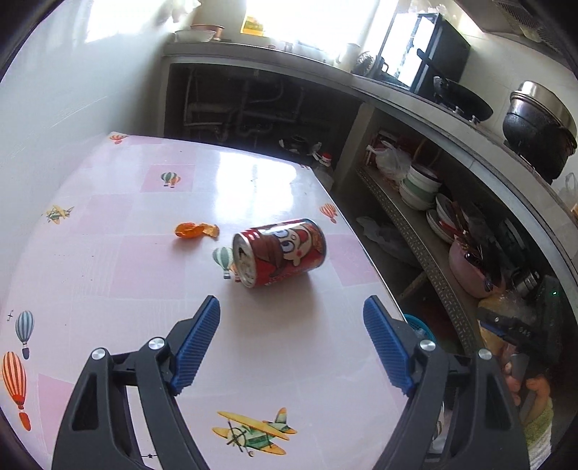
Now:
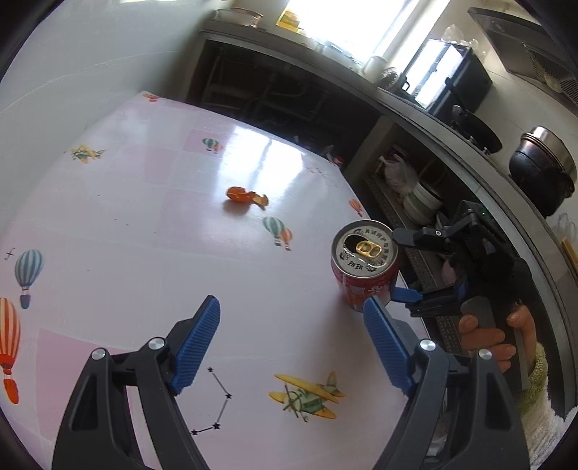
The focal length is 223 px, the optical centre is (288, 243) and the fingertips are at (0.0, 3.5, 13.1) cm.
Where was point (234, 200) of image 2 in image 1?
[183, 237]
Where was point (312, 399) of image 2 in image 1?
[258, 435]
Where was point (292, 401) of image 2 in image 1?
[236, 437]
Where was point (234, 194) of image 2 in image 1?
[180, 232]
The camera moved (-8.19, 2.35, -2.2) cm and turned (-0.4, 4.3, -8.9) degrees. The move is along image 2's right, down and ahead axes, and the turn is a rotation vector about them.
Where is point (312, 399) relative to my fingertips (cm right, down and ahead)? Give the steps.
Same point in image 1: (258, 435)
Lens distortion: too large to triangulate
Depth ≈ 15.7 cm
Right of the camera ≈ 2.0 cm
Down from the camera ≈ 13.4 cm
From the fingertips = (right, down, depth) - fingertips = (2.0, 13.4, 15.7) - (0.0, 3.5, 13.1) = (2.0, 9.9, 2.6) cm
Is that point where the fingertips would close? no
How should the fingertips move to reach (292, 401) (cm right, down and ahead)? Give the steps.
Same point in image 1: (236, 437)
Lens distortion: too large to triangulate
Depth ≈ 15.0 cm
Right of the camera ≈ 0.3 cm
Down from the camera ≈ 13.1 cm
From the fingertips = (right, down, depth) - fingertips = (0.3, 13.1, 15.0) - (0.0, 3.5, 13.1) = (0.3, 9.6, 1.9) cm
Is that point where the fingertips would close? no
